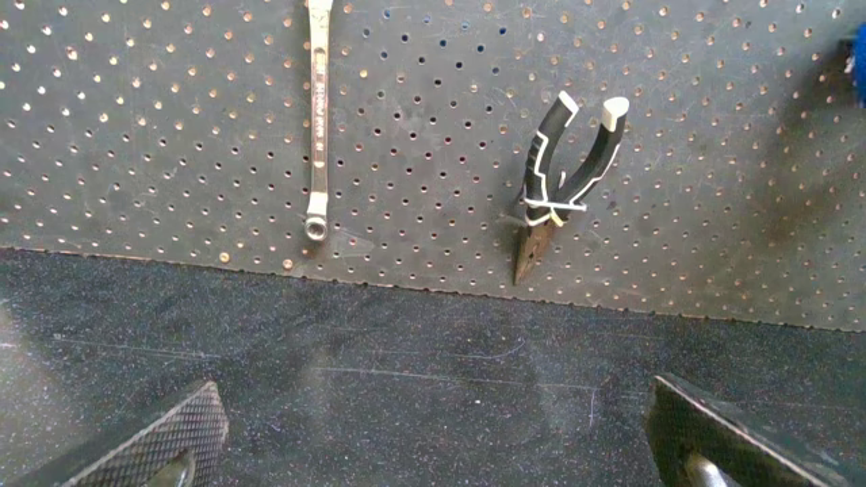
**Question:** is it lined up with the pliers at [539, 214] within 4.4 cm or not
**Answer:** No

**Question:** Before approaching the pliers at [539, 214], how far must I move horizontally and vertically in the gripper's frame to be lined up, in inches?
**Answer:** Right: 2.7 in and down: 1.8 in

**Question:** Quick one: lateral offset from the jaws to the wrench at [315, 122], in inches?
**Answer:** Left: 3.6 in

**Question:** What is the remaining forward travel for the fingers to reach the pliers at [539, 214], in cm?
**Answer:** 22.5 cm

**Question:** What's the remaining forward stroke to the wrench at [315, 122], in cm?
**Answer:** 24.0 cm

